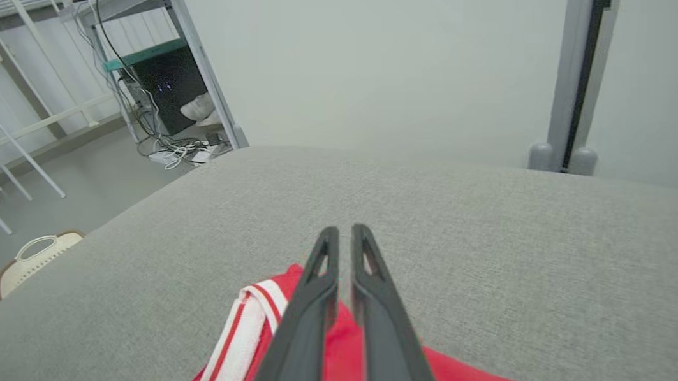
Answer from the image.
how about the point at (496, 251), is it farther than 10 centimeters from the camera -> yes
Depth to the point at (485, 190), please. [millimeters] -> 314
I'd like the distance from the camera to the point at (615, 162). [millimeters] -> 540
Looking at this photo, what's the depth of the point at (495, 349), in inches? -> 6.9
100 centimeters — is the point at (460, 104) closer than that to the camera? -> yes
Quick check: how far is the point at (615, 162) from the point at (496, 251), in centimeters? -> 48.5
